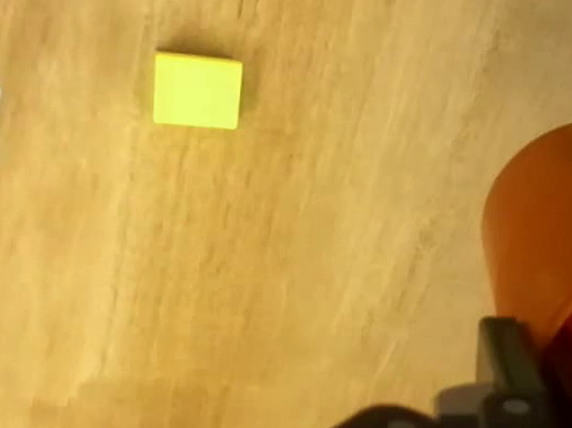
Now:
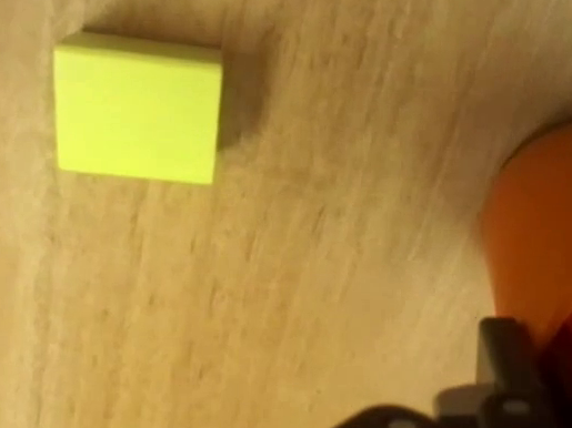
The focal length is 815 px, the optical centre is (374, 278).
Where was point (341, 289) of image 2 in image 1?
[304, 207]
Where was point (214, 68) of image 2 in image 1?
[237, 63]
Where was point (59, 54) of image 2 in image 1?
[157, 58]
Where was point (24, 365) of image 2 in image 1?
[108, 265]
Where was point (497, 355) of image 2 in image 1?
on the gripper
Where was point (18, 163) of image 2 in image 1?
[115, 130]
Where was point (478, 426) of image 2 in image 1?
on the gripper
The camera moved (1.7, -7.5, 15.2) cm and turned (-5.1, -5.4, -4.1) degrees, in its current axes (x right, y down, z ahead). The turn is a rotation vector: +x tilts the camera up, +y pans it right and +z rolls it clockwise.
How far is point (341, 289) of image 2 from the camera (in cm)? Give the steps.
In image 1: (304, 207)
Lens distortion: small
Corrected for the turn = (304, 207) rotated by (5.1, 5.4, 4.1) degrees = (389, 131)
Parallax in y = 131 - 289 = -158 px
Pixels from centre = 131 - 278 = -147 px
Depth = (focal length * move down - pixels from centre * move ahead) / parallax = (815 * (-7.5) - (-147) * 15.2) / (-158) = (-6112.5 - (-2234.4)) / (-158) = -3878.1 / (-158) = 24.5 cm
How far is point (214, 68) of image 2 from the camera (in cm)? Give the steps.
In image 1: (237, 63)
Lens distortion: small
Corrected for the turn = (237, 63) rotated by (5.1, 5.4, 4.1) degrees = (331, -21)
Parallax in x = 331 - 214 = 117 px
Pixels from centre = 331 - 374 = -43 px
Depth = (focal length * move right - pixels from centre * move ahead) / parallax = (815 * 1.7 - (-43) * 15.2) / 117 = (1385.5 - (-653.6)) / 117 = 2039.1 / 117 = 17.4 cm
